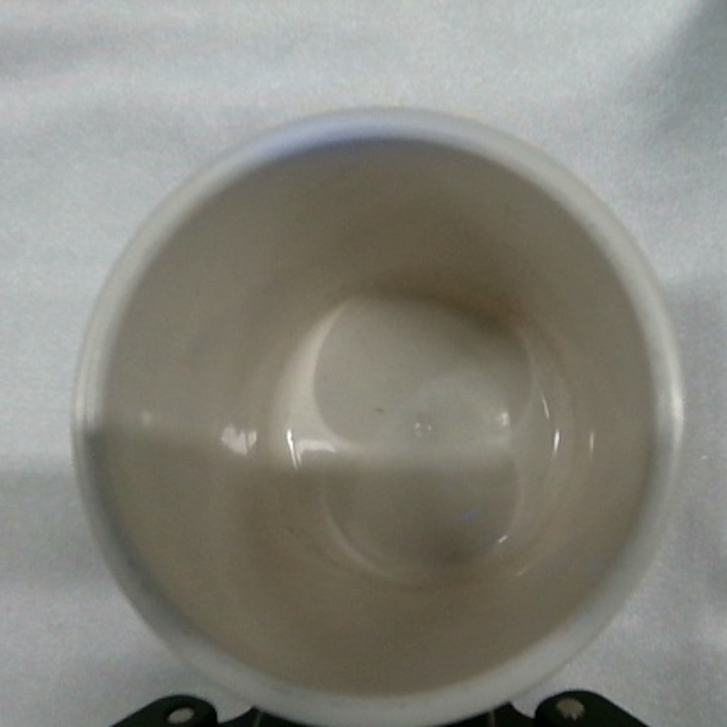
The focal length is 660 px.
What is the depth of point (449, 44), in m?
0.200
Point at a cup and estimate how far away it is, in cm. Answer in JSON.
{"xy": [378, 410], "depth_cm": 17.3}
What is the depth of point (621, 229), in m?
0.186
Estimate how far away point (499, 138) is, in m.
0.168
